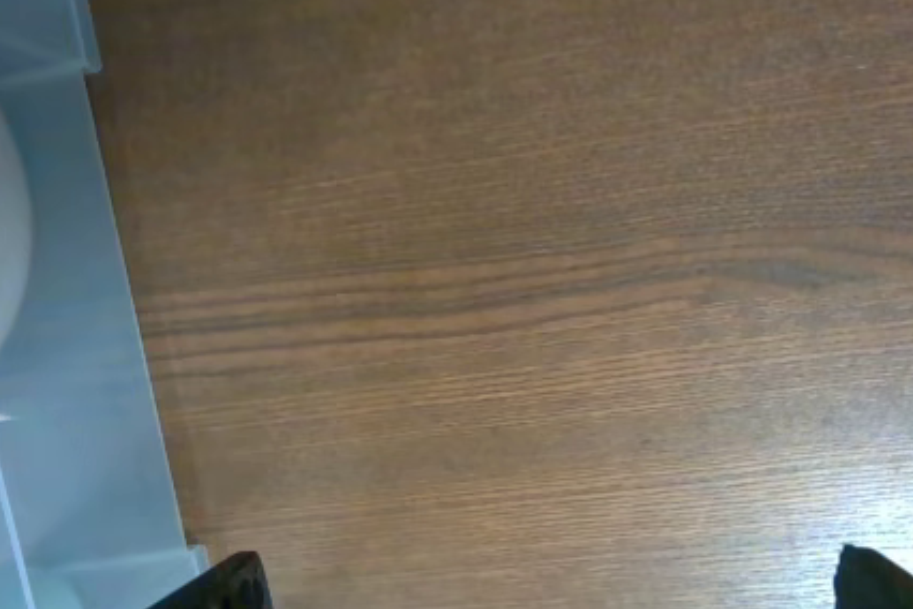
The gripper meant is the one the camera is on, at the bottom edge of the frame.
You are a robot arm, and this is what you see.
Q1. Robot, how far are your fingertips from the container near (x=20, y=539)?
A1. 318 millimeters

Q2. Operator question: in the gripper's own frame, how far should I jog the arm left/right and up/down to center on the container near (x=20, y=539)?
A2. left 231 millimeters; down 139 millimeters

